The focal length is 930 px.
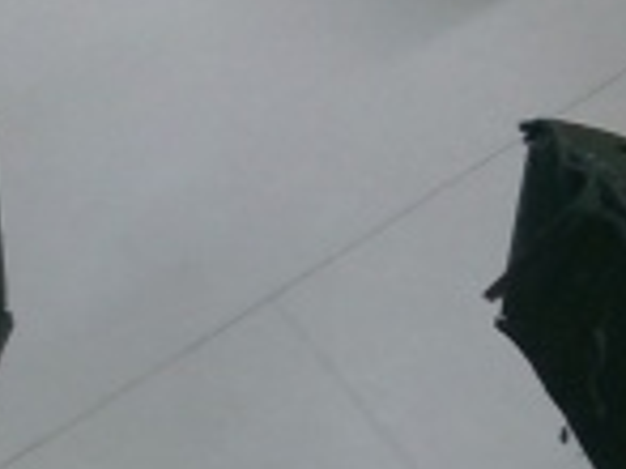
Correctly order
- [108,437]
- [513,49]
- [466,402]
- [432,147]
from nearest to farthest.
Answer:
[108,437] → [466,402] → [432,147] → [513,49]

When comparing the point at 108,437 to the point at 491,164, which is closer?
the point at 108,437

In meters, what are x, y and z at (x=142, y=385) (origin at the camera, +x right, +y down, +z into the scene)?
(-0.036, 0.032, 0.190)

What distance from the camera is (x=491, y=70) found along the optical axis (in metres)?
0.260

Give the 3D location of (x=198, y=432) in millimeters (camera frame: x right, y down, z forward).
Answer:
(-24, 41, 188)

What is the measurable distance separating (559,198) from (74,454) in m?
0.114

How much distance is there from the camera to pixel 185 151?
0.736 ft

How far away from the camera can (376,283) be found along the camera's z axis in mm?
216

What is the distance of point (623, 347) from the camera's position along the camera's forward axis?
0.095 meters

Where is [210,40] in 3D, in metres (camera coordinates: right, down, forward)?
(-0.028, -0.051, 0.245)

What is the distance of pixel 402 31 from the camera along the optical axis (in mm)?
261

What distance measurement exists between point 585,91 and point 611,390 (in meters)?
0.181

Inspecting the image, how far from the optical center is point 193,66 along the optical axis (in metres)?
0.239

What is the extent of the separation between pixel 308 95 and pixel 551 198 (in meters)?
0.140

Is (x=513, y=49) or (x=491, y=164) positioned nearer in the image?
(x=491, y=164)

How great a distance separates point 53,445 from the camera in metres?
0.179

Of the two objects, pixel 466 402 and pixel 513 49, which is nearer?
pixel 466 402

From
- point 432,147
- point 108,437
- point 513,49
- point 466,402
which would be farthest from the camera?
point 513,49

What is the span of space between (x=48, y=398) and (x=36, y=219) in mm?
44

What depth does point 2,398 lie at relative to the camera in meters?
0.181

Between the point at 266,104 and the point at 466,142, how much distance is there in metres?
0.052

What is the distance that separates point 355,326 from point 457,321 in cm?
2.4

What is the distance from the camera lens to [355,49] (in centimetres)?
25.4
